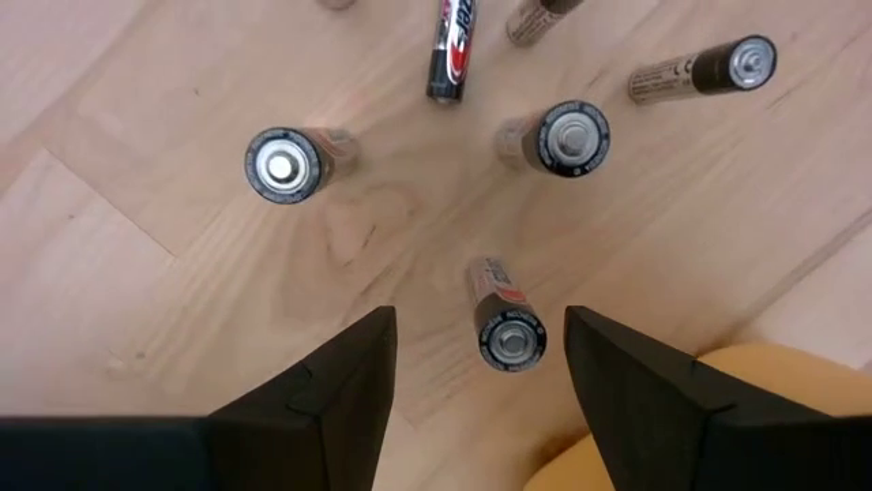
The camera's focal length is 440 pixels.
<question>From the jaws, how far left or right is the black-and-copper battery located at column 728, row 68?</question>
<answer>Seen from the wrist camera, the black-and-copper battery located at column 728, row 68 is offset from the fingertips by 4.5cm right.</answer>
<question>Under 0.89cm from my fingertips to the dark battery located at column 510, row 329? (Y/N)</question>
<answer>N</answer>
